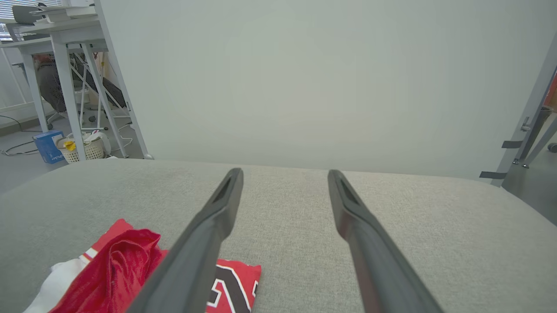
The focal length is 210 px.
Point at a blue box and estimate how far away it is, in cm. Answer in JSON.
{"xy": [45, 139], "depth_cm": 125.2}
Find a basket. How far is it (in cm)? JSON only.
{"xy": [93, 147], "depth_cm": 122.7}
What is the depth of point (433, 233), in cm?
27.6
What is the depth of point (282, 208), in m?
0.322
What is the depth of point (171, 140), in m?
0.759
